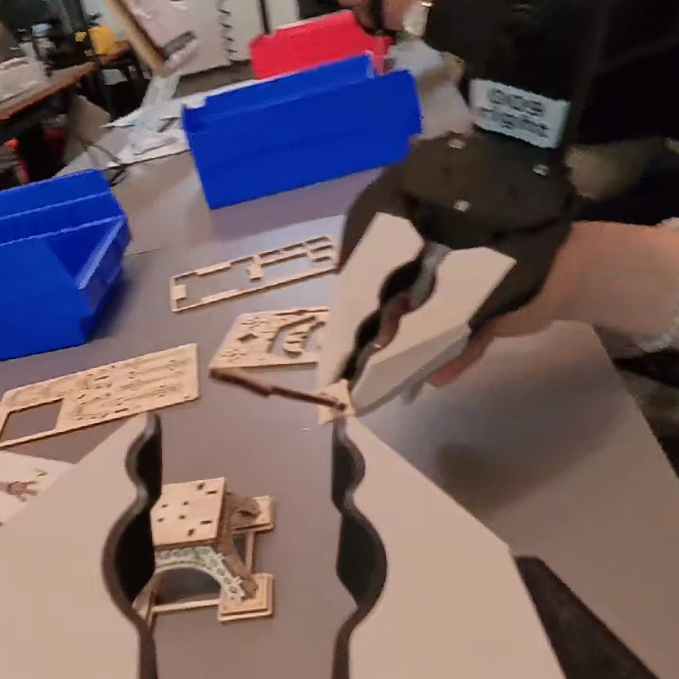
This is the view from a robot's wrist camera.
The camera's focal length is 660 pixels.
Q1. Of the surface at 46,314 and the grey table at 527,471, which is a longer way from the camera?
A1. The surface at 46,314.

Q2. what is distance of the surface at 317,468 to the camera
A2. 37.7 centimeters.

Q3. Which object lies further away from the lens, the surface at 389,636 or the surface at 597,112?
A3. The surface at 597,112.

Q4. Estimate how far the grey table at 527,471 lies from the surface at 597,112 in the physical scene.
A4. 96.8 centimeters.

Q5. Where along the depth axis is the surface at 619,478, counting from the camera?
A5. 33.6 centimeters.

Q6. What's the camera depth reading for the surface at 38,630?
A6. 7.1 centimeters.

